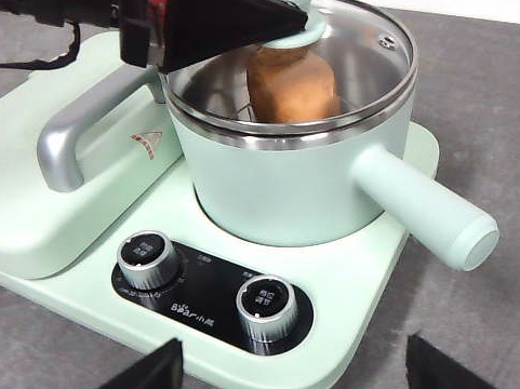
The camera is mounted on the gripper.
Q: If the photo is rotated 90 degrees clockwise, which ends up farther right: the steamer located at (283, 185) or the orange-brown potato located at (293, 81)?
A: the orange-brown potato
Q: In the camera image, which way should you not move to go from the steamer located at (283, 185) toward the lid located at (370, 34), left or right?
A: left
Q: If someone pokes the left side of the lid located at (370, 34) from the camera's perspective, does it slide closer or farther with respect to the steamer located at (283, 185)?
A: farther
